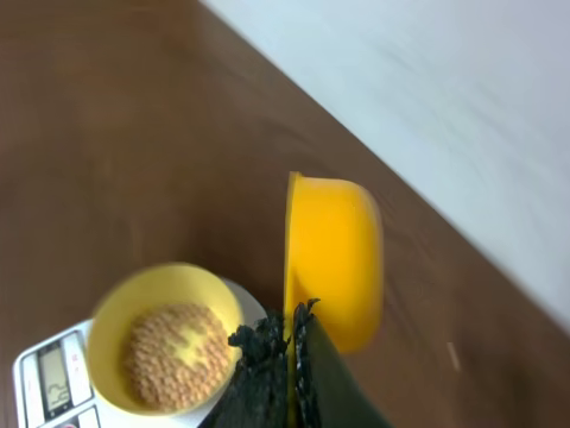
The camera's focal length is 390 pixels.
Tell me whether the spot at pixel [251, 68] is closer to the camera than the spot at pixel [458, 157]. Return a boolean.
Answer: False
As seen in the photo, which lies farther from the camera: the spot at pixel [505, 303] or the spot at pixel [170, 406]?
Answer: spot at pixel [505, 303]
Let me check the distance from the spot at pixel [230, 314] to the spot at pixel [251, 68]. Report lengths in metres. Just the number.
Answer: 0.513
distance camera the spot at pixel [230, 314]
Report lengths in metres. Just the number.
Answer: 0.319
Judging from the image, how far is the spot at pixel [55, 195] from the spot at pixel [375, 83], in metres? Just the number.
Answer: 0.441
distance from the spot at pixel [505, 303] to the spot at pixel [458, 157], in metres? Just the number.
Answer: 0.163
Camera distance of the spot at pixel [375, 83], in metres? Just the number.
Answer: 0.493
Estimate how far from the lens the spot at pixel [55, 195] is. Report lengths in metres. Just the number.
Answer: 0.497
